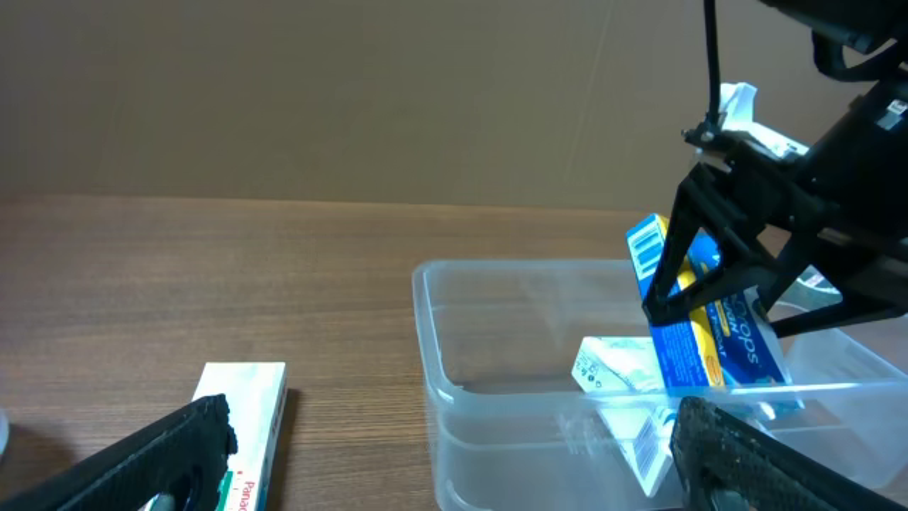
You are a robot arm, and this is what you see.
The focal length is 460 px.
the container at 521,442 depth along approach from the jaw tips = 3.0 in
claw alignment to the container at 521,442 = right 1.2 in and down 3.6 in
